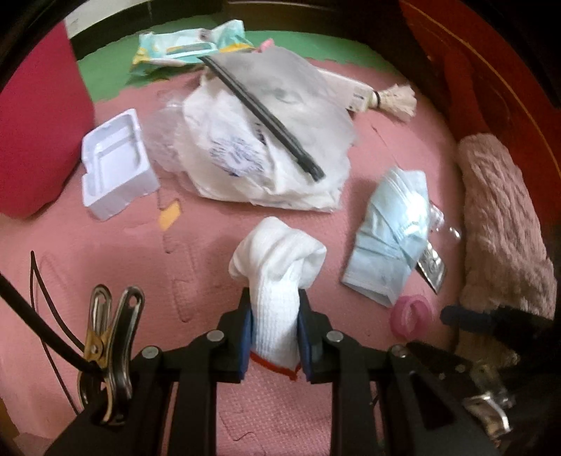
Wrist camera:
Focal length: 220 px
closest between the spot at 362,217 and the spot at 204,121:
the spot at 204,121
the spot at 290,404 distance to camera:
135 mm
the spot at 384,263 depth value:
159 mm
